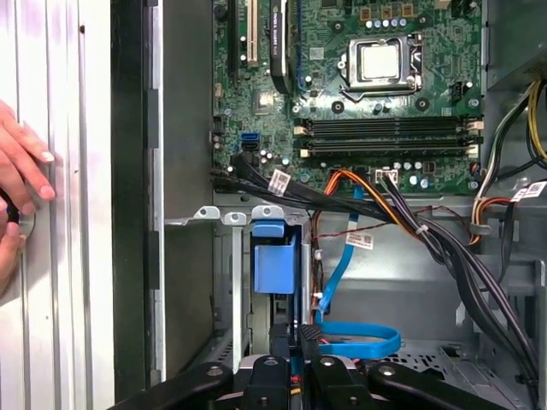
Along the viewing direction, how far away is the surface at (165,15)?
Looking through the camera, the surface at (165,15) is about 18.9 cm away.
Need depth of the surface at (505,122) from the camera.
Looking through the camera, the surface at (505,122) is about 28.8 cm away.
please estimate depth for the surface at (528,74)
Looking through the camera, the surface at (528,74) is about 27.0 cm away.
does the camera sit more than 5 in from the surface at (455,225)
Yes
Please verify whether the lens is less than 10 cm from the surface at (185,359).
No
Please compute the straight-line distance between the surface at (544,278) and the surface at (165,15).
The actual distance between the surface at (544,278) and the surface at (165,15) is close to 28.2 cm.
